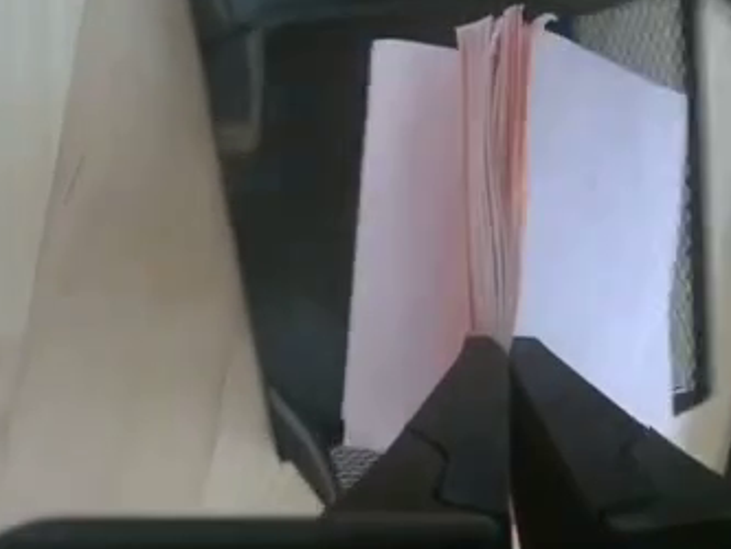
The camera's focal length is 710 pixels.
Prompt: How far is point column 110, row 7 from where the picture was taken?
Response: 16.3 centimetres from the camera.

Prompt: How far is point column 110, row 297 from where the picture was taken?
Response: 17.3 centimetres from the camera.

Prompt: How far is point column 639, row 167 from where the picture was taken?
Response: 13.2 centimetres from the camera.

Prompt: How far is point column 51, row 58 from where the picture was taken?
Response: 16.0 centimetres from the camera.

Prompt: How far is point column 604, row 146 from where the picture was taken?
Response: 12.7 centimetres from the camera.

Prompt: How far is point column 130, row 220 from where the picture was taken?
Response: 17.2 centimetres from the camera.

